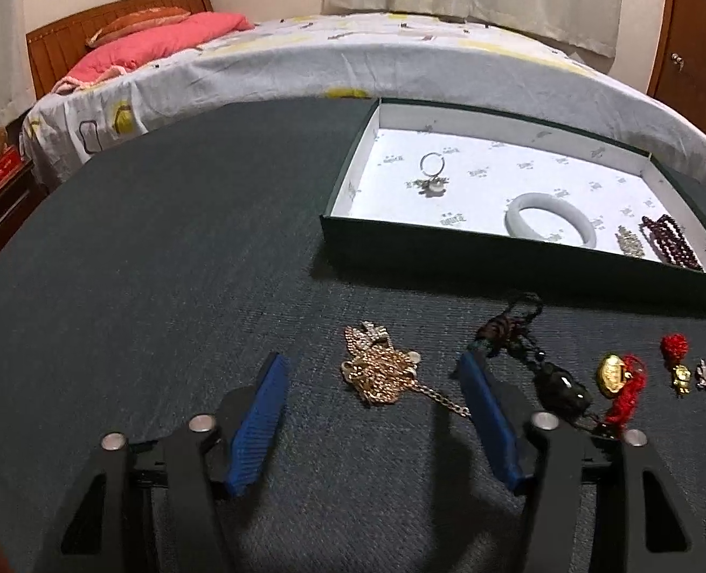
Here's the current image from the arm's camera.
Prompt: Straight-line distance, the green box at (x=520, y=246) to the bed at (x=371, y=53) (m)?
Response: Best guess: 0.468m.

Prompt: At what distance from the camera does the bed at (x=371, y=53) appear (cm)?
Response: Looks like 43.8cm.

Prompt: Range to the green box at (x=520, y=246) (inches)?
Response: The camera is 5.6in from the green box at (x=520, y=246).

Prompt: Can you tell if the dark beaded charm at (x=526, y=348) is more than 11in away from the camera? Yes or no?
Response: No

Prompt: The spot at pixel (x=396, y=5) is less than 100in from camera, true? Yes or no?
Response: Yes

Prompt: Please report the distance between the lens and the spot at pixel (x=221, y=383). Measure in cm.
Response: The depth is 13.9cm.

